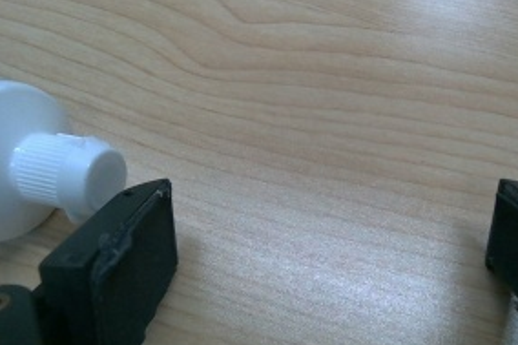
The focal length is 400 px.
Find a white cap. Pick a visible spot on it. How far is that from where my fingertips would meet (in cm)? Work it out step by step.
Where the fingertips would meet: pixel (327, 201), depth ≈ 11.2 cm
White cap: pixel (68, 168), depth ≈ 8.3 cm
Forward = object depth − fingertip depth = 8.3 − 11.2 = -2.9 cm
Right of the fingertips ≈ -5.7 cm
Down from the fingertips ≈ -0.9 cm
Total distance = √(forward² + right² + down²) = √((-2.9)² + (-5.7)² + (-0.9)²) = 6.5 cm
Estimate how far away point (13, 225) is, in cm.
8.9
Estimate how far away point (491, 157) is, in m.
0.118
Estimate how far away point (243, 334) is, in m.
0.095
